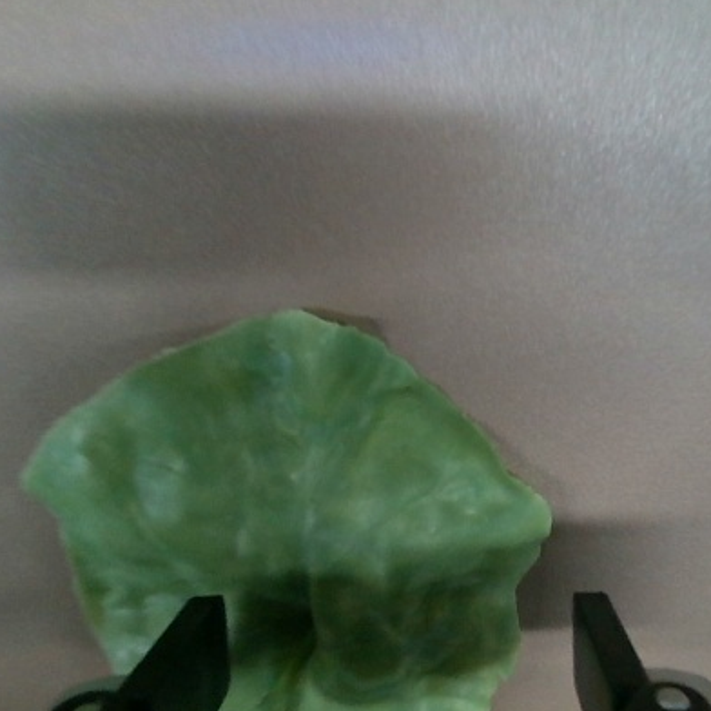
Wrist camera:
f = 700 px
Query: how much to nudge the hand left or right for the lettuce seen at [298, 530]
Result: Maybe 0.7 inches to the left.
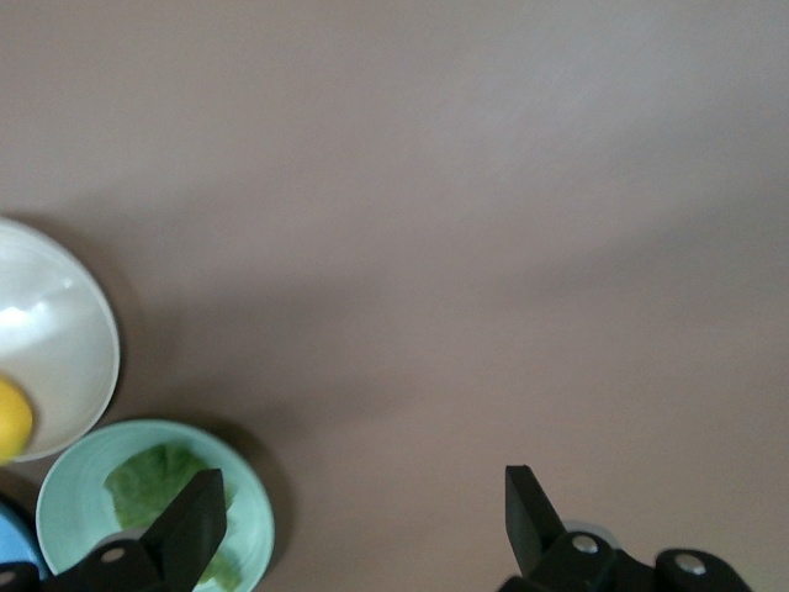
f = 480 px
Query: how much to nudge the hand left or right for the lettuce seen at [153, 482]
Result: Maybe 7.5 inches to the left.
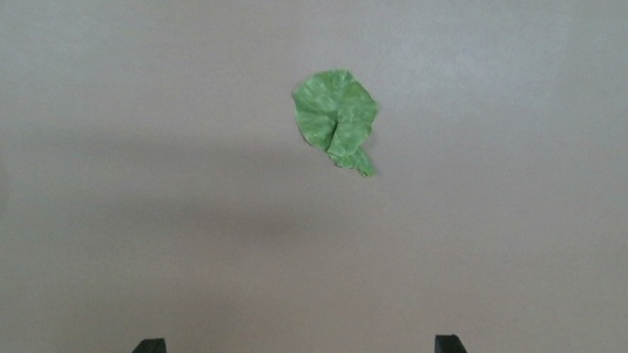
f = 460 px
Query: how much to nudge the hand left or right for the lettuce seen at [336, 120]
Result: Maybe 0.8 inches to the right.
